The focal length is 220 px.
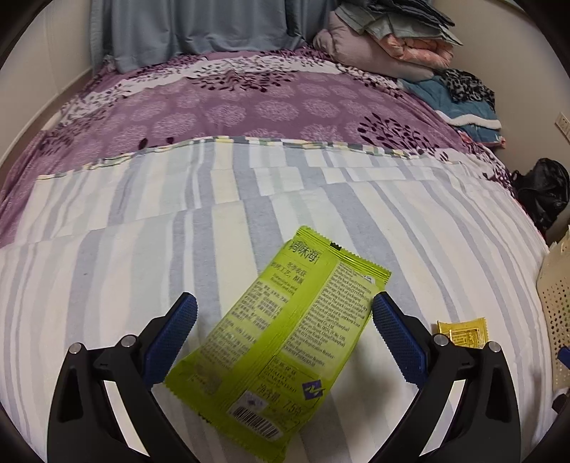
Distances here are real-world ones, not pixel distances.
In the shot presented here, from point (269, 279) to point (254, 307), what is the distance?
0.02 meters

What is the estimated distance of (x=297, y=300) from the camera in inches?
4.36

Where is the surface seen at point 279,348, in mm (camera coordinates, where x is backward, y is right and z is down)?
(-94, -1, 55)

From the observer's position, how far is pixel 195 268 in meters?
0.16

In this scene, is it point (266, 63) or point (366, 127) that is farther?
point (266, 63)

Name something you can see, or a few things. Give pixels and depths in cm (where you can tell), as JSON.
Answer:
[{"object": "green snack packet", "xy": [285, 338], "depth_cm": 9.8}, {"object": "small yellow packet", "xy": [463, 333]}, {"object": "black bag", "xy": [541, 192]}]

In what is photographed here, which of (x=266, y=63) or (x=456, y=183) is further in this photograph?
(x=266, y=63)

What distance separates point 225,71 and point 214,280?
2.337ft

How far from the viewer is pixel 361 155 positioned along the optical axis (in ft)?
1.20

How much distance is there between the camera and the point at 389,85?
0.71 metres

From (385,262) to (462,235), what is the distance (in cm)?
14.0

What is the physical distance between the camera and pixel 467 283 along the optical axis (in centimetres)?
16.3

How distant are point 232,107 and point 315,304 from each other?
459 millimetres

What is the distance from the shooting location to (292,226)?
0.19 m

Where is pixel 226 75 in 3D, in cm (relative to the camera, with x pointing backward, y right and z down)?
(-53.4, -17.4, -48.9)

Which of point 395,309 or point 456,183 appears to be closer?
point 395,309

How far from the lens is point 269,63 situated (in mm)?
641

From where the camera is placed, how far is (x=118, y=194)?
0.814ft
